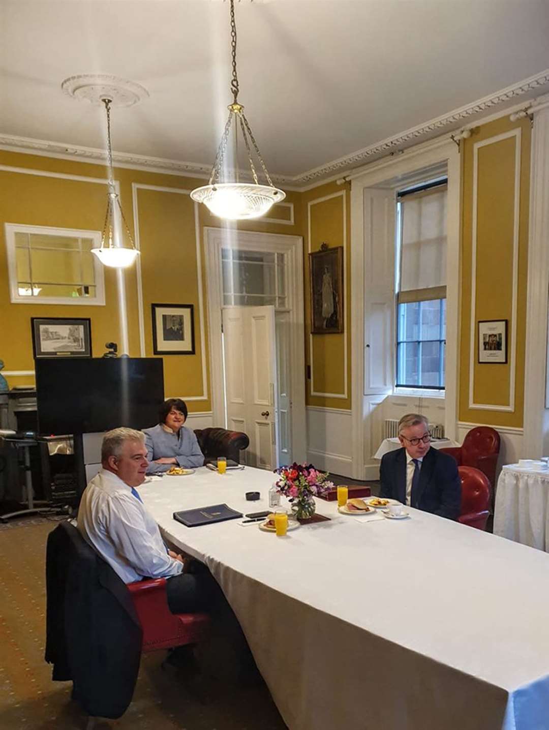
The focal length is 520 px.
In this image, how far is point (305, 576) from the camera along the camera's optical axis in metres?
1.85

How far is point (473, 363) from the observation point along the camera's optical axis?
15.5ft

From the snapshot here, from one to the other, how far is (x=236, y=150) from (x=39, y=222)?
6.70ft

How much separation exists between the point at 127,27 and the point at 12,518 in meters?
4.12

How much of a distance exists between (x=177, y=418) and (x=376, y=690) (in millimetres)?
2814

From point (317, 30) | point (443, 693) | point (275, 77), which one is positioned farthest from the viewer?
point (275, 77)

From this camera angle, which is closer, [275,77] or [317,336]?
[275,77]

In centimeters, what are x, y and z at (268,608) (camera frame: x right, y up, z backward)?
(-2, -85, -183)

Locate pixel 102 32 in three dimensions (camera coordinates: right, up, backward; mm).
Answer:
(-1065, 2062, -3252)

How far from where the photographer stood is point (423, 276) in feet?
18.6

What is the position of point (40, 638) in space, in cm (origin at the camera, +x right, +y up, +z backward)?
(-127, -148, -284)

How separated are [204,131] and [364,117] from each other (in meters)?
1.45

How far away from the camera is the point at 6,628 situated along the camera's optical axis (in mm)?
2943

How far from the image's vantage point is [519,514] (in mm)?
3521

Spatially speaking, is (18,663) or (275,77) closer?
(18,663)

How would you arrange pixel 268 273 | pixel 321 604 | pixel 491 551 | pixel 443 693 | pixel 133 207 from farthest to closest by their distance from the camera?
pixel 268 273 > pixel 133 207 > pixel 491 551 > pixel 321 604 > pixel 443 693

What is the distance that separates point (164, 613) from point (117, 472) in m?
0.59

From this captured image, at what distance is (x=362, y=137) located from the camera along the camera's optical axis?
511 centimetres

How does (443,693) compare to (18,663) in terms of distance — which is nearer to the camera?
(443,693)

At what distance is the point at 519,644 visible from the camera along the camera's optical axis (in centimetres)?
139

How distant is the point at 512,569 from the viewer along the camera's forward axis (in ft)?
6.00

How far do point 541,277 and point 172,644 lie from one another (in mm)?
3733

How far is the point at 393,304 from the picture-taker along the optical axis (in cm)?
603
